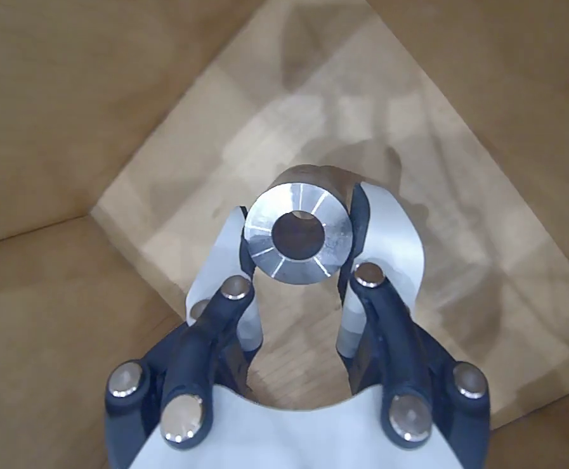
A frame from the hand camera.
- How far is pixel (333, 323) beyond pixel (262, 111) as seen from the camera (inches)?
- 1.3 inches
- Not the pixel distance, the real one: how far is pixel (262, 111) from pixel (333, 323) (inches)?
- 5.5 inches
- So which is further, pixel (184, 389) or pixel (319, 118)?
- Pixel (319, 118)
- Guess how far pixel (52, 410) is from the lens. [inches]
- 6.4 inches
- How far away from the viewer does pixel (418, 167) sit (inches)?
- 6.5 inches
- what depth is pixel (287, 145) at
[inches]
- 7.0 inches
